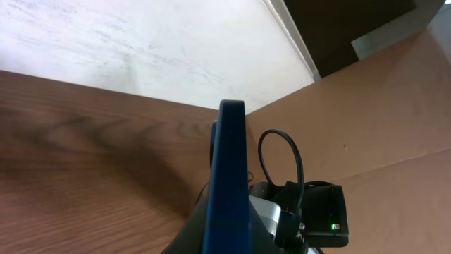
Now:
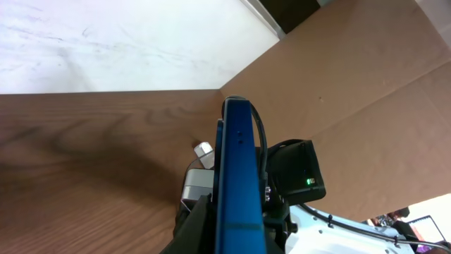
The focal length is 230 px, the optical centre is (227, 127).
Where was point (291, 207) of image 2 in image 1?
[309, 249]
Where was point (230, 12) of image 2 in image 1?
[277, 49]
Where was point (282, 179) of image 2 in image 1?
[308, 219]
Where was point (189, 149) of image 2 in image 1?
[208, 167]
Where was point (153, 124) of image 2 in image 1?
[182, 136]
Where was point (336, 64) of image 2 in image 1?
[367, 116]
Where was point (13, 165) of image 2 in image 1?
[61, 147]
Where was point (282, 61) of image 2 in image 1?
[313, 101]
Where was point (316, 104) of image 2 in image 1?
[339, 150]
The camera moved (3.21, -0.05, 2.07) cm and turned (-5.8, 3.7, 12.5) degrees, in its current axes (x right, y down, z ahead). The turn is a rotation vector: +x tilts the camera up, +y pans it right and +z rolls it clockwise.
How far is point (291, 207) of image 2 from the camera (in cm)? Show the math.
Same point in image 1: (309, 249)
Lens distortion: small
Without the rotation = (309, 249) rotated by (5.8, -3.7, -12.5) degrees = (310, 201)
Shift in x = 310 − 291 = 19 px
Pixels from centre = 310 − 227 = 83 px
Depth = (focal length × move right − pixels from centre × move ahead) ÷ shift = (230 × 3.21 − 83 × 2.07) ÷ 19 = (738.3 − 171.81) ÷ 19 = 566.49 ÷ 19 = 29.8 cm
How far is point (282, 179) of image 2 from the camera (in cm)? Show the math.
Same point in image 1: (308, 219)
Lens distortion: small
Without the rotation = (308, 219) rotated by (5.8, -3.7, -12.5) degrees = (304, 175)
Shift in x = 304 − 282 = 22 px
Pixels from centre = 304 − 227 = 77 px
Depth = (focal length × move right − pixels from centre × move ahead) ÷ shift = (230 × 3.21 − 77 × 2.07) ÷ 22 = (738.3 − 159.39) ÷ 22 = 578.91 ÷ 22 = 26.3 cm
